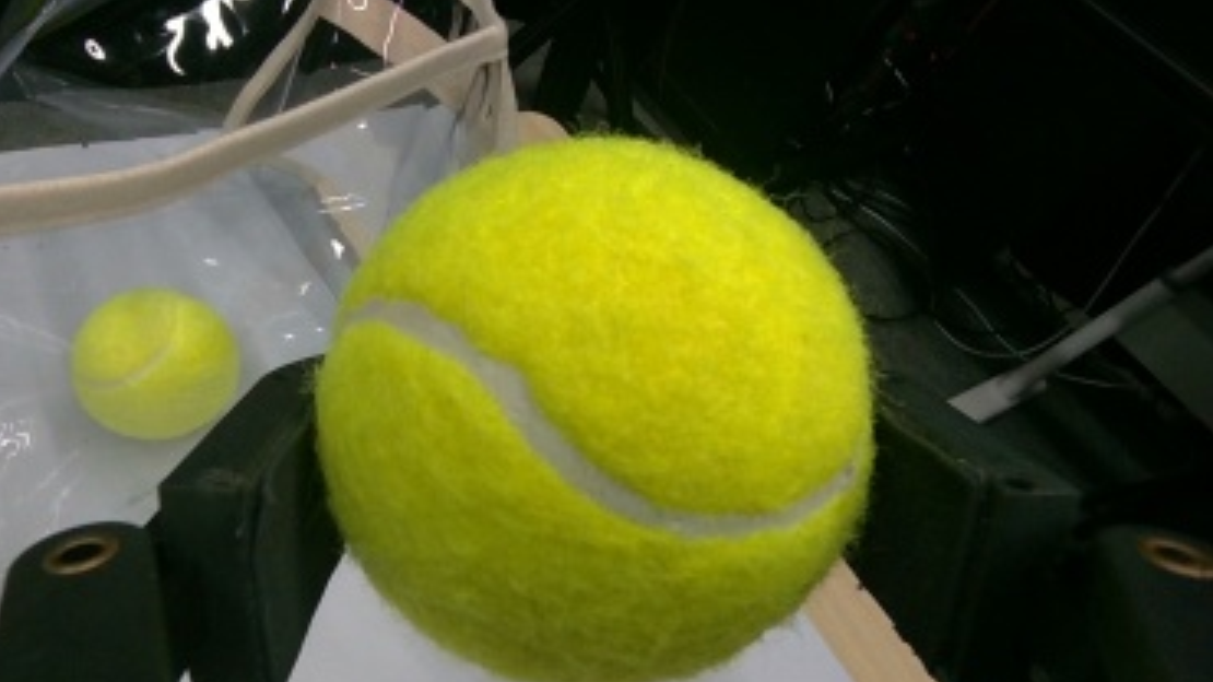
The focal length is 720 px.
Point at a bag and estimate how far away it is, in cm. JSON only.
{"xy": [80, 191], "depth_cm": 13.8}
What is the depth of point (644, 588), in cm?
6.3
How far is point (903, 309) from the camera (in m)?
1.568
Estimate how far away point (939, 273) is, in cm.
155.9
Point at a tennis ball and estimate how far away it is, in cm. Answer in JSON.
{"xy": [595, 401], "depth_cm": 6.1}
